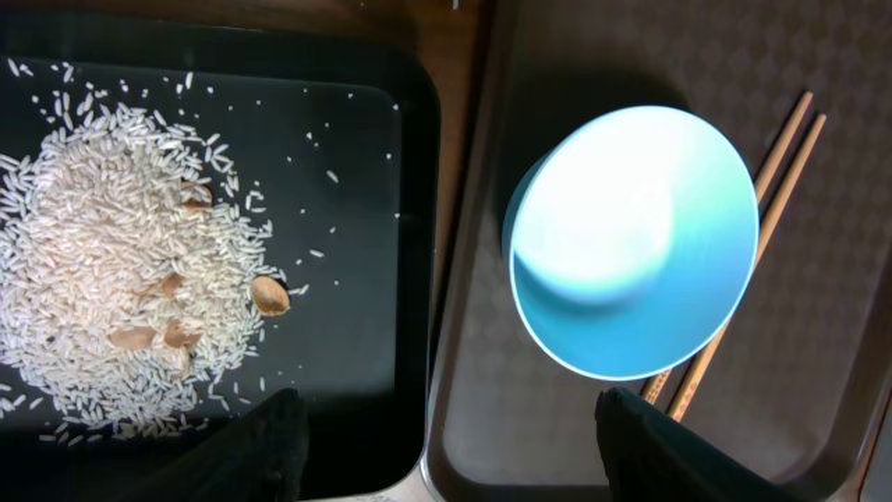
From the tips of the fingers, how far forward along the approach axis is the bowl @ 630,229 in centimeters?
14.9
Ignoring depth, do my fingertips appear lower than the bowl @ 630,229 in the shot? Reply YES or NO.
YES.
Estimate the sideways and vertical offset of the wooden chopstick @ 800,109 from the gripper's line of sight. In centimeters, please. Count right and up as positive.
[+19.7, +3.3]
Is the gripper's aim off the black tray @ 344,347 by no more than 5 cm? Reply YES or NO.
NO.
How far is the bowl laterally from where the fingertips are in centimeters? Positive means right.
+9.6
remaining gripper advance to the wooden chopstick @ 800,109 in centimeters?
19.1
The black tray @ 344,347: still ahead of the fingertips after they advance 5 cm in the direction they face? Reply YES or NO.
YES.
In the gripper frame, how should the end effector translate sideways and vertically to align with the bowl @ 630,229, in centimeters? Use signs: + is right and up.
[+9.6, -2.2]
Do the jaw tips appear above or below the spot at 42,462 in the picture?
Above.
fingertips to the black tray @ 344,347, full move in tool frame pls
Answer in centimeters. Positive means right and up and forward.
[-5.1, -6.8, +10.8]
